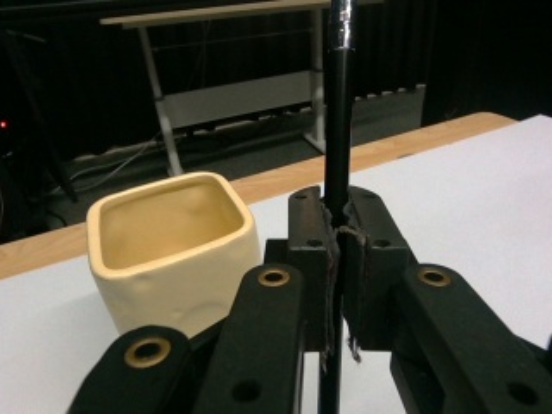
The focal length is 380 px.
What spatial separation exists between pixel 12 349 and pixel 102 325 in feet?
0.20

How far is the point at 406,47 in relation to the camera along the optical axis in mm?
2405

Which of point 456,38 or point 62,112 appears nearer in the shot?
point 456,38

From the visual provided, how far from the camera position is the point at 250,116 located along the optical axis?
2.27m

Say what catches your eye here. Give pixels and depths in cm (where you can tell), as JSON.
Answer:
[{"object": "empty cup", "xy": [173, 250]}, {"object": "rod", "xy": [338, 104], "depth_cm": 9.7}]

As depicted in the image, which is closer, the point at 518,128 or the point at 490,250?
the point at 490,250

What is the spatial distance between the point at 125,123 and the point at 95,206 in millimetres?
1995

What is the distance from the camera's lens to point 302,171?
20.07 inches

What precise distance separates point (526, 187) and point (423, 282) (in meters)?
0.42

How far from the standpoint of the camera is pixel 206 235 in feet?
0.88

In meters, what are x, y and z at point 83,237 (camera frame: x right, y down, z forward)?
(-0.213, 0.034, 0.426)

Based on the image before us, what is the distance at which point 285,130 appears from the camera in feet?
7.18

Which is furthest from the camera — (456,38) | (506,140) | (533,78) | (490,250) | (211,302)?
(456,38)

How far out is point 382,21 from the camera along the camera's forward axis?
2247 mm

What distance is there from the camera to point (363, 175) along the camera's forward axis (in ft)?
1.49

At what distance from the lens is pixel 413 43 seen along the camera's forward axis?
2.41 metres

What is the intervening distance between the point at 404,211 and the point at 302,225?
32.2 cm

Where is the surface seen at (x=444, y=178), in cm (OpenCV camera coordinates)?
(20.0, -3.4, 43.4)
